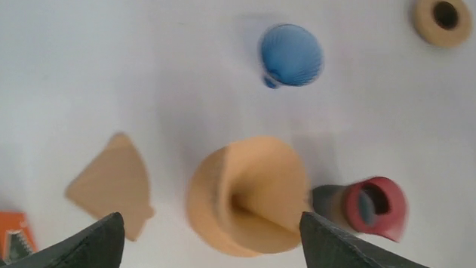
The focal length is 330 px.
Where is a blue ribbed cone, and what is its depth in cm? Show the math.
Pixel: (290, 52)
Opposite edges: (260, 55), (321, 55)
Size in the image = 321 - 260 = 61 px
True size ≈ 8.9 cm
Depth = focal length * true size / size in the image = 330 * 8.9 / 61 = 48.1 cm
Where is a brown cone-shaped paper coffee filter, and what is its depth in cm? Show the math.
Pixel: (248, 190)
Opposite edges: (187, 196), (307, 196)
Size in the image = 307 - 187 = 120 px
True size ≈ 12.2 cm
Depth = focal length * true size / size in the image = 330 * 12.2 / 120 = 33.5 cm
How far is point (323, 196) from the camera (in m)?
0.460
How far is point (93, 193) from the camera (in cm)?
44.4
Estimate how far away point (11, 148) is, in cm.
43.4
